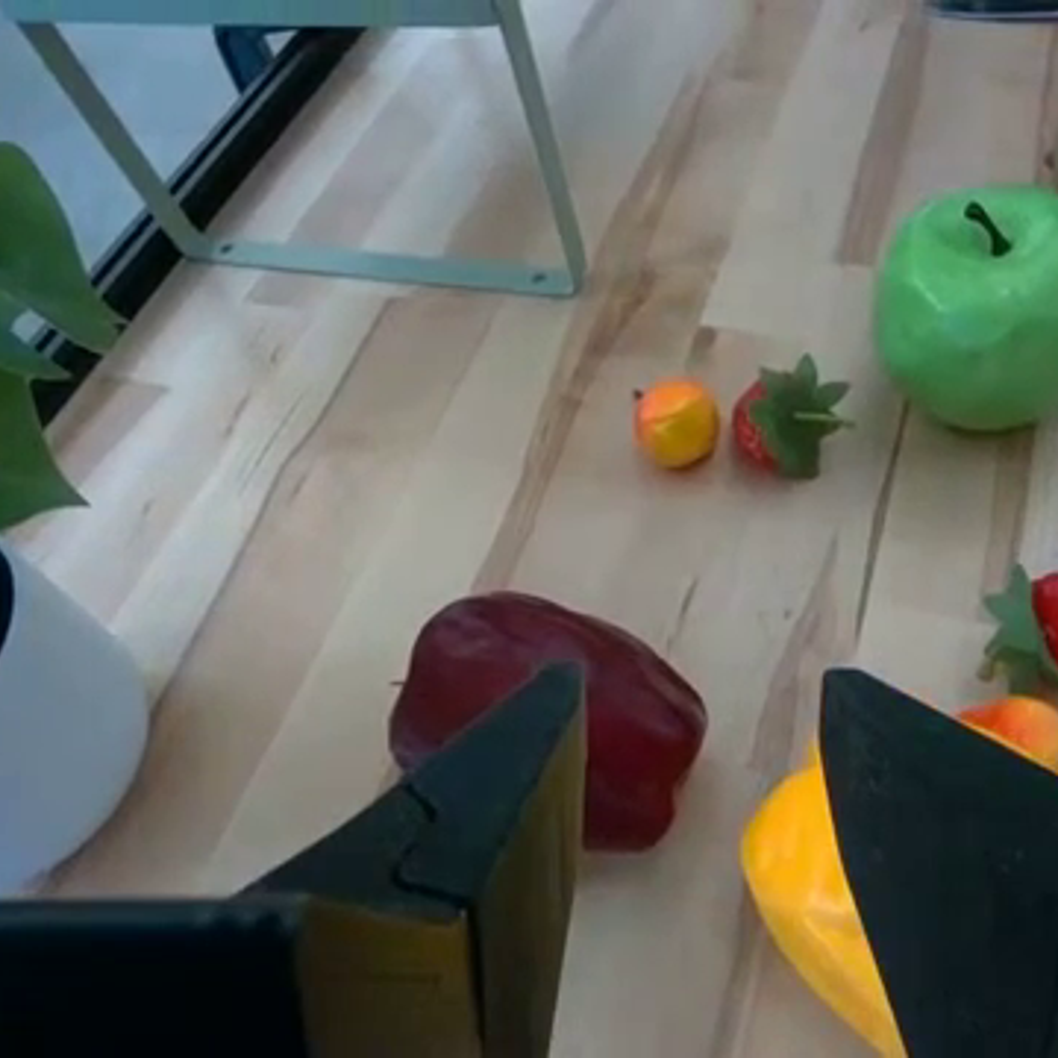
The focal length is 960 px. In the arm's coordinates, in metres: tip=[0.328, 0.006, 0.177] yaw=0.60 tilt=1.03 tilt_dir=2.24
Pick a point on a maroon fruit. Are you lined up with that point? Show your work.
Maroon fruit: at (633, 721)
Spot straight below the gripper: (740, 1028)
Offset right in the image ≈ -0.020 m
Offset up in the image ≈ 0.062 m
Image right, in the arm's axes = (cos(yaw), sin(yaw)) = (cos(0.60), sin(0.60)) = (0.825, 0.565)
Image up, in the arm's axes = (-sin(yaw), cos(yaw)) = (-0.565, 0.825)
Move = offset right * image right + offset up * image up = -0.020 * (0.825, 0.565) + 0.062 * (-0.565, 0.825) = (-0.052, 0.040) m
Target = tip + move = (0.328, 0.006) + (-0.052, 0.040) = (0.276, 0.046) m
Distance to move = sqrt((-0.052)^2 + 0.040^2) = 0.066 m
Lined up (within 0.02 m)? 0.066 >= 0.02, so no
